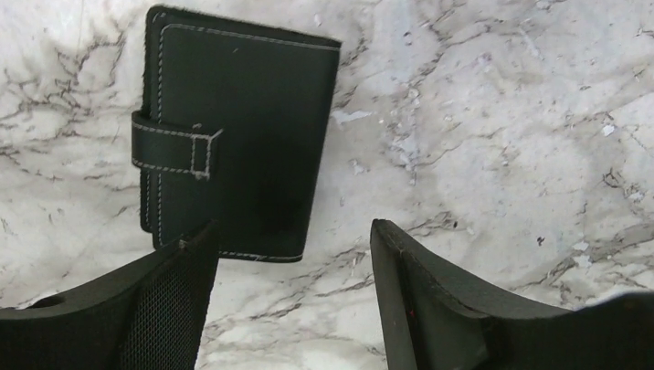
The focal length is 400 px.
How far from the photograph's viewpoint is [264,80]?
157 mm

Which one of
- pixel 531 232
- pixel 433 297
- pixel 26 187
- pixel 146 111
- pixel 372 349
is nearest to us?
pixel 433 297

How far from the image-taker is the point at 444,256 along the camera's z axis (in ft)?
0.722

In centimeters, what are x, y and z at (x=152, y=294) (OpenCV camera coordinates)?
(-3.8, 2.4, 8.5)

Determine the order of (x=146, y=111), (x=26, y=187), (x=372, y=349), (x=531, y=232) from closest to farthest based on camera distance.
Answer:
(x=146, y=111) → (x=26, y=187) → (x=531, y=232) → (x=372, y=349)

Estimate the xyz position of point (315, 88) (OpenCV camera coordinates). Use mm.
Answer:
(-5, -40, 162)

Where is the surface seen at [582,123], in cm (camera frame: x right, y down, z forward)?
(12.5, -3.0, 19.6)

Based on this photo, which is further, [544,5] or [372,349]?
[372,349]

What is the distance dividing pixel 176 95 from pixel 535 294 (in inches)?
8.81

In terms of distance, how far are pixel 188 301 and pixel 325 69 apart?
10.1 centimetres

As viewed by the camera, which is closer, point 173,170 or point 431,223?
point 173,170

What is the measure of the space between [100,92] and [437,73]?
0.151 meters

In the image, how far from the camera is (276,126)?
165 millimetres

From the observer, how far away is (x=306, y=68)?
0.158 metres

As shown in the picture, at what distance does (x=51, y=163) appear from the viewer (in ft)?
0.593

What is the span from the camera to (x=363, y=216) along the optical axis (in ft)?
0.675

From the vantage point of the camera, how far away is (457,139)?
19.3 cm

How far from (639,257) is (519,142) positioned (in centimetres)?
11.2

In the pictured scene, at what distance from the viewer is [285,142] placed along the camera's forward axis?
169mm

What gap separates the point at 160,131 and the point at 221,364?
0.153 meters

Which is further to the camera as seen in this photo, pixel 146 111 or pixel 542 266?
pixel 542 266

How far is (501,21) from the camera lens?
0.173 metres

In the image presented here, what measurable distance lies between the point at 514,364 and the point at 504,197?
169 mm
